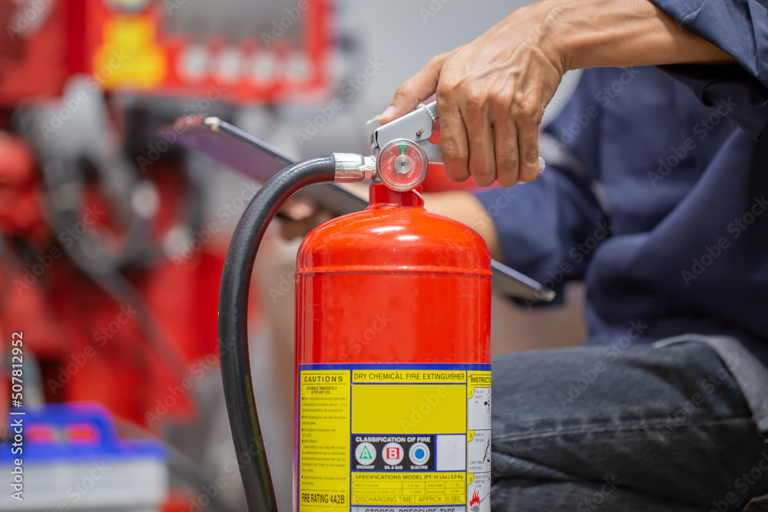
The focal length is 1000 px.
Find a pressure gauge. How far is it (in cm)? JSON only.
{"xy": [402, 165], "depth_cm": 77.0}
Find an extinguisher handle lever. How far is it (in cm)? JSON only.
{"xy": [418, 133], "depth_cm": 78.6}
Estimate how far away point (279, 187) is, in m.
0.769
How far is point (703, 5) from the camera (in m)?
0.784
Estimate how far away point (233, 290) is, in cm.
75.9
